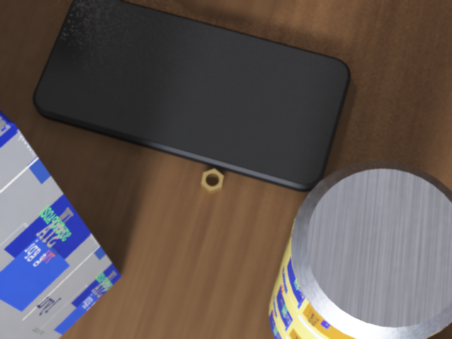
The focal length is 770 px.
Camera distance of the phone at (195, 91) in cm?
36.6 cm from the camera.

Camera distance of the nut at (209, 175) in cm?
35.8 cm from the camera.

Camera distance of the surface at (345, 214) in cm?
21.6 cm from the camera.

Camera distance of the surface at (155, 49) in cm?
37.4 cm from the camera.

Camera distance of the surface at (427, 256) in cm?
21.2 cm from the camera.

Camera distance of the surface at (18, 306) in cm?
26.5 cm from the camera.

